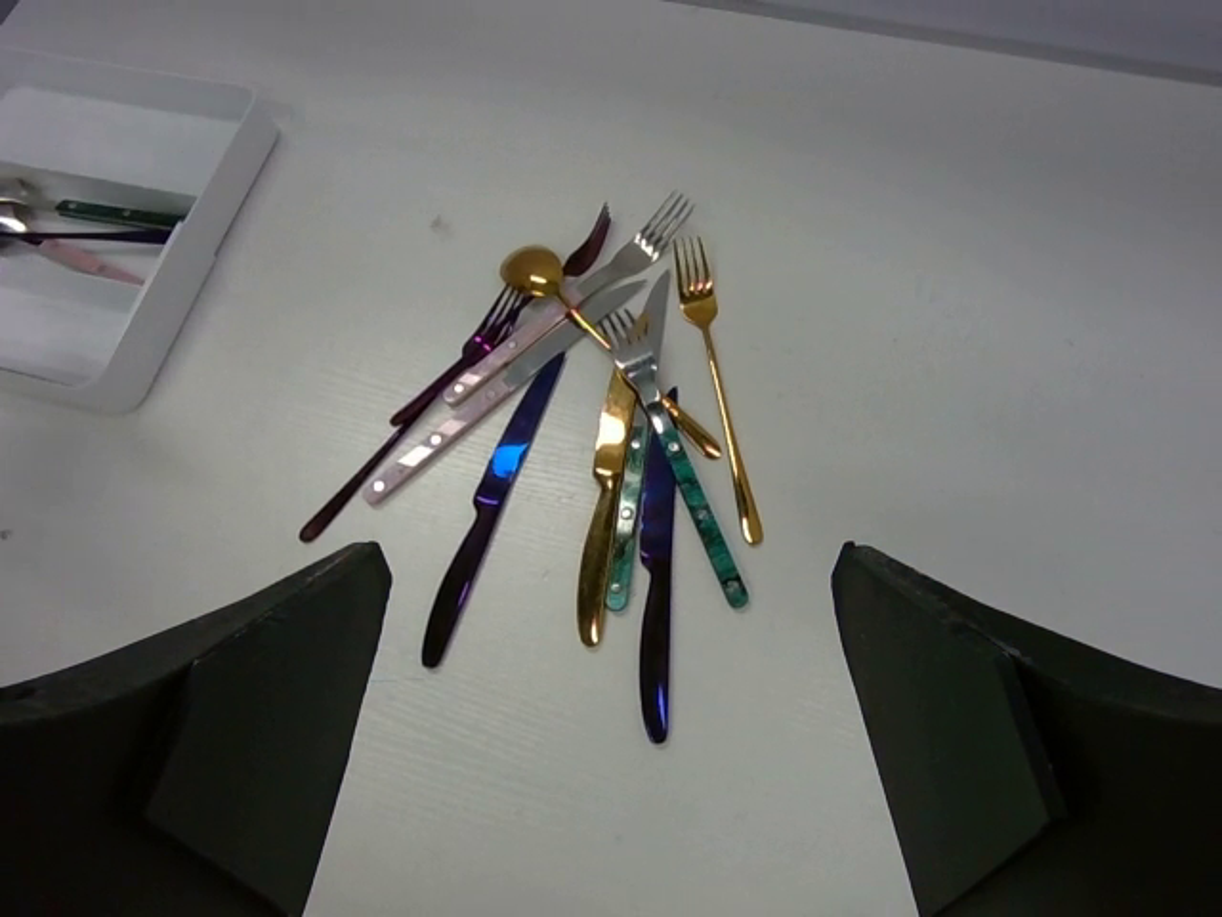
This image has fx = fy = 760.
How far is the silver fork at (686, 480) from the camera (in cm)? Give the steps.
Physical size ~ 21.0 cm
Edge pixels: (616, 311), (739, 608)
Size in pixels = sqrt((739 - 616)**2 + (608 - 311)**2) = 321 px
Distance = focal length * physical size / size in pixels = 760 * 21.0 / 321 = 49.7 cm
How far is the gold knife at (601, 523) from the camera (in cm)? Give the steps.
Physical size ~ 16.8 cm
Edge pixels: (584, 643), (622, 377)
Size in pixels = sqrt((622 - 584)**2 + (643 - 377)**2) = 269 px
Distance = focal length * physical size / size in pixels = 760 * 16.8 / 269 = 47.5 cm
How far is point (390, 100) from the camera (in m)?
0.596
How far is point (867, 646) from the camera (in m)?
0.128
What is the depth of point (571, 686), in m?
0.423
